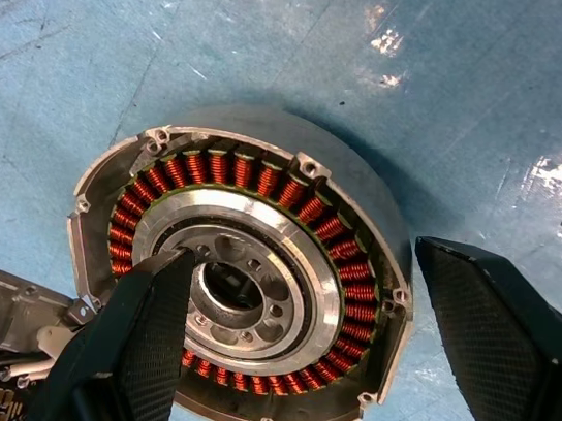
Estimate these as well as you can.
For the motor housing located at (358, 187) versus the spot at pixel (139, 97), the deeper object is the spot at pixel (139, 97).
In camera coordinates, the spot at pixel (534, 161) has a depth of 10.0 cm.
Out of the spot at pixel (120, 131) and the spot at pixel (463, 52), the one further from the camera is the spot at pixel (120, 131).
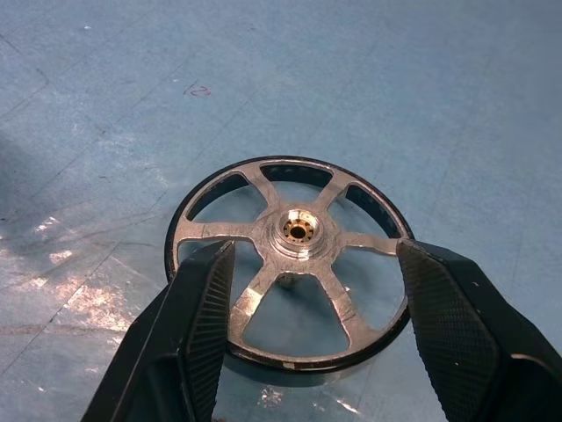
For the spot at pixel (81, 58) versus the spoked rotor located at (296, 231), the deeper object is the spot at pixel (81, 58).
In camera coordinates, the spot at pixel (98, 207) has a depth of 13.7 cm.
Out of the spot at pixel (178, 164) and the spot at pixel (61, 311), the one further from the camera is the spot at pixel (178, 164).
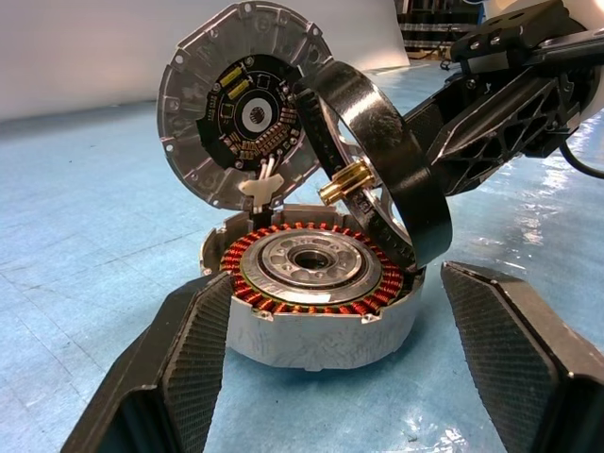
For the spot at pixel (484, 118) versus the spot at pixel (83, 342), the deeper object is the spot at pixel (83, 342).
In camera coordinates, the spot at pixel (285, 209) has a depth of 18.9 cm.
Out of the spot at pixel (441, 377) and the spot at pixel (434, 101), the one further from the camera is the spot at pixel (434, 101).
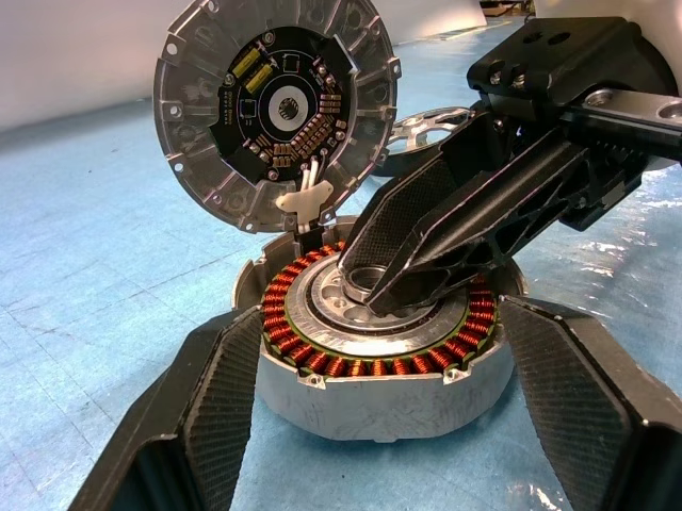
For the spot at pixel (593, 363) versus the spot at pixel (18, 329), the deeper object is the spot at pixel (18, 329).
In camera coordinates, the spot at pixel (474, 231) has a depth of 11.2 cm.
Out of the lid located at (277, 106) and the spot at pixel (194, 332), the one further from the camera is the lid located at (277, 106).
